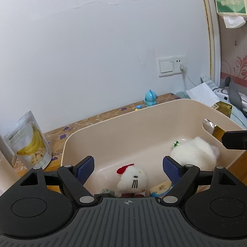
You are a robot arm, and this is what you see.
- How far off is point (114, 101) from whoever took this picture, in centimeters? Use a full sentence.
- From where the picture was taken, point (114, 101) is about 59.4 cm away.
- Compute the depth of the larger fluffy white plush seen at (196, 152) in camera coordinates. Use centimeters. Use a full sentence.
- The larger fluffy white plush seen at (196, 152) is at a depth of 21.3 cm.
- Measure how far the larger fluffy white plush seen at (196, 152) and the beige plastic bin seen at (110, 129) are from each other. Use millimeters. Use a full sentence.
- Taking depth into account, the larger fluffy white plush seen at (196, 152) and the beige plastic bin seen at (110, 129) are 173 mm apart.
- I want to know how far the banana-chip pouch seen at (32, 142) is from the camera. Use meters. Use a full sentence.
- The distance from the camera to the banana-chip pouch seen at (32, 142) is 0.332 m.
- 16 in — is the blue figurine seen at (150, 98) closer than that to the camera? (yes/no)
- no
